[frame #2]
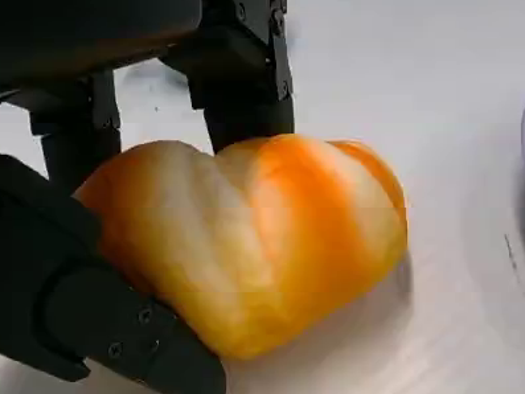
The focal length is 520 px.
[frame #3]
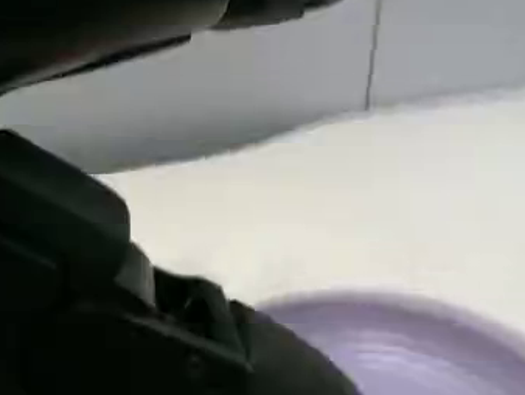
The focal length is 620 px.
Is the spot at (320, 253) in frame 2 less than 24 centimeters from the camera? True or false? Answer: true
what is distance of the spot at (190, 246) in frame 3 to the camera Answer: 35.6 centimeters
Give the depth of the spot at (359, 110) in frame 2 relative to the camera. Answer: 23.8 centimeters
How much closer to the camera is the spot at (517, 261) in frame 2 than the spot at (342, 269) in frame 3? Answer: 17.1 centimeters
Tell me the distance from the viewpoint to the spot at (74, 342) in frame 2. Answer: 9.1 centimeters
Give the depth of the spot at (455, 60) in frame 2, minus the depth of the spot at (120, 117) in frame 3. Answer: -19.1 centimeters
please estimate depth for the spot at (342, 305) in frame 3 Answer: 28.2 centimeters
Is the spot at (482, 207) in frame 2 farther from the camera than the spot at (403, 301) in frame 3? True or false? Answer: false
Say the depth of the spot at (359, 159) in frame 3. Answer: 42.2 centimeters
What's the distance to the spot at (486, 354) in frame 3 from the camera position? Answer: 26.8 centimeters
